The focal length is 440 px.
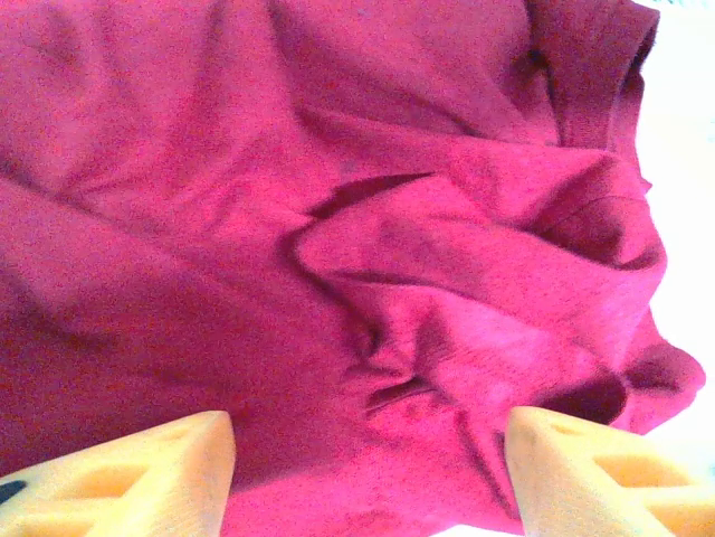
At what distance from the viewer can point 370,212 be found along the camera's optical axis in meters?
0.17

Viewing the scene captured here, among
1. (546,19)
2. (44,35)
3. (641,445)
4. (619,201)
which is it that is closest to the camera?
(641,445)

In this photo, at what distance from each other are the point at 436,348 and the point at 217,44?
0.14 metres

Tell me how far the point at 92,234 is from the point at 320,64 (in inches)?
4.37

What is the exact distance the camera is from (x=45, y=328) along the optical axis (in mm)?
134

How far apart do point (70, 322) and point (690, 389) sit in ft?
0.89

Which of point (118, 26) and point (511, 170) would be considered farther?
point (511, 170)

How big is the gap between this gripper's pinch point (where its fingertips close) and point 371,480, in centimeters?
7.2

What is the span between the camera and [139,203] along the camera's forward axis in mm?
154

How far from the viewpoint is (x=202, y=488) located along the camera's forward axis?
79mm

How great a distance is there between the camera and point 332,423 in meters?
0.16

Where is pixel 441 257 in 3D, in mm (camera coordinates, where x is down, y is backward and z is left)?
(-4, -159, -29)

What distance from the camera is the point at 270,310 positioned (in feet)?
0.53

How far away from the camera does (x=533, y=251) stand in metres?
0.15

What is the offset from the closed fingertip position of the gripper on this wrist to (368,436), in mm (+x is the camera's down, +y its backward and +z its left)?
(27, -66, -1)

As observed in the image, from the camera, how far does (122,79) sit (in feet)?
0.51

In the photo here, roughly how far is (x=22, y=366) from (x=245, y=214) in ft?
0.28

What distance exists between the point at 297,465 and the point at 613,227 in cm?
14.3

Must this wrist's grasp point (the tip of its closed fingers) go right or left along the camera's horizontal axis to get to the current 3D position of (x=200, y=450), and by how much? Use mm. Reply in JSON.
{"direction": "left", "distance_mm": 31}

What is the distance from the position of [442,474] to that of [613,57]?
0.20m

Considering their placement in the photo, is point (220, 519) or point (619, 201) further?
point (619, 201)

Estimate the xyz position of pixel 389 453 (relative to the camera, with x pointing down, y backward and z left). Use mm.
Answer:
(68, -160, -10)

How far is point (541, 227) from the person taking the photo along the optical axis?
192 millimetres

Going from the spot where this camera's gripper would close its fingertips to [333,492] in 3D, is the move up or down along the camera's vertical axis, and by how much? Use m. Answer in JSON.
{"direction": "down", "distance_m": 0.042}

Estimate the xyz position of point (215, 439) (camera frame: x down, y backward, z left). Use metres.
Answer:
(0.033, -0.085, 0.029)

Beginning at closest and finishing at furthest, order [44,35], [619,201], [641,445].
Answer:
[641,445], [44,35], [619,201]
